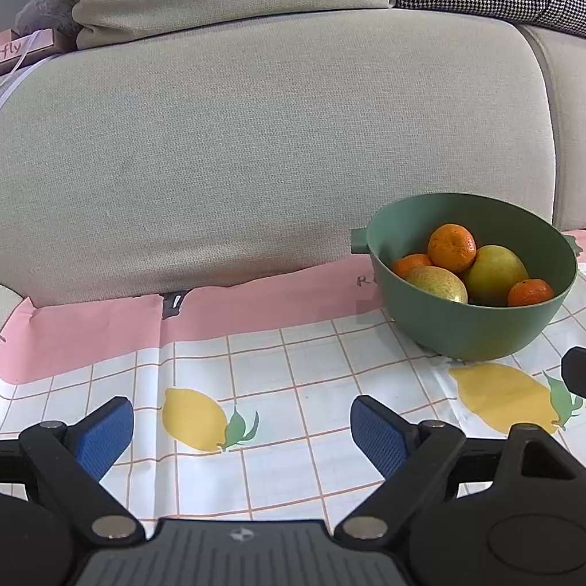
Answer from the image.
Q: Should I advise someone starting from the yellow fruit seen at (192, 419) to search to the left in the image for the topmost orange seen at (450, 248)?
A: no
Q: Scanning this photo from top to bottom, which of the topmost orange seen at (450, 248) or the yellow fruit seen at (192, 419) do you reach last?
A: the yellow fruit
